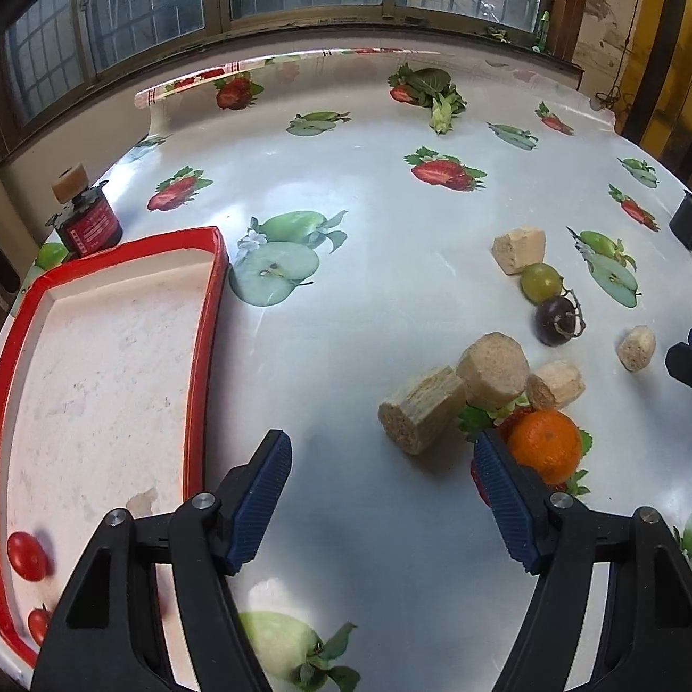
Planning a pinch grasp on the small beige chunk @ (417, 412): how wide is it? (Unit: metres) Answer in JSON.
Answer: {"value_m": 0.024}
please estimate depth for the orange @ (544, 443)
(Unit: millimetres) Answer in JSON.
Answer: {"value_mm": 122}
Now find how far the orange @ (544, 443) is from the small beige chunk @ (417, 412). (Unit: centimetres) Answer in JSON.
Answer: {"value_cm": 5.7}
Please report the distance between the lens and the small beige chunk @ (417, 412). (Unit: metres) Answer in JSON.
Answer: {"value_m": 0.130}
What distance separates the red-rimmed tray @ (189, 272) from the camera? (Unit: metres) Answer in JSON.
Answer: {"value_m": 0.194}
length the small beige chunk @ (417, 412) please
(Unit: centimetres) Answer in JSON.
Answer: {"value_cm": 4.1}
